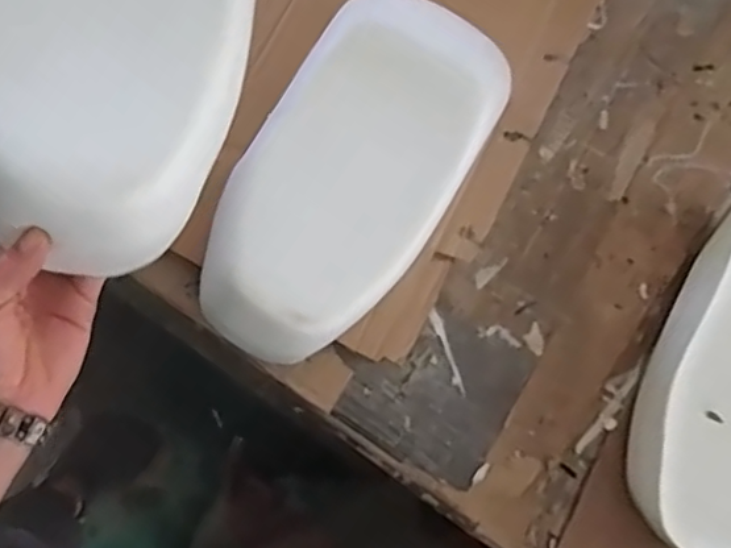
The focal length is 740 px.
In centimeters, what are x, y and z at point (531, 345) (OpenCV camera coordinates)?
(15.8, 7.0, 81.6)

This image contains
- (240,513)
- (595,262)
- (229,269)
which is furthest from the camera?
(240,513)

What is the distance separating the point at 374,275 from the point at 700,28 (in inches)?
21.18

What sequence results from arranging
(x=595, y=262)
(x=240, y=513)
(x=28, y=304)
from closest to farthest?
1. (x=28, y=304)
2. (x=595, y=262)
3. (x=240, y=513)

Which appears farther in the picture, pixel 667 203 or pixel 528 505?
pixel 667 203

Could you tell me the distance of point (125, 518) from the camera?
1.310 metres

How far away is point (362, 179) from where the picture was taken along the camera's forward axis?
66.2 cm

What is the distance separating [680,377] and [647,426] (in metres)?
0.056

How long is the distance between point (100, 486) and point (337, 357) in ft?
2.652

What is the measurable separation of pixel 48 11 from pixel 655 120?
2.347 ft

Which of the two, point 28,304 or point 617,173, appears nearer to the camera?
point 28,304

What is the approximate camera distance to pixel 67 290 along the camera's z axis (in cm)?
44.5

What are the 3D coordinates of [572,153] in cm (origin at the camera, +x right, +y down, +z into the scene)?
(21.2, -13.3, 86.3)

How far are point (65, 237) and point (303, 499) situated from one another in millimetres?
1038

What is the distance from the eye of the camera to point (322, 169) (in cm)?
66.4

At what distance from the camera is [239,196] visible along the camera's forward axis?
0.681 metres

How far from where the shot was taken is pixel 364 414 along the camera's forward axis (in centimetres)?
76.5

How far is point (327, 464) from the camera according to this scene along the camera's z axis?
136.2cm

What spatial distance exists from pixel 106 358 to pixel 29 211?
1.034 metres

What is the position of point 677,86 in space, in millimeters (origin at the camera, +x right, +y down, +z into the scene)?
(336, -214, 919)

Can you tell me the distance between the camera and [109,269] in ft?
1.419

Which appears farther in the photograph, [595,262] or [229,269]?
[595,262]

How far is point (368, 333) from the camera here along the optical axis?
0.734 meters
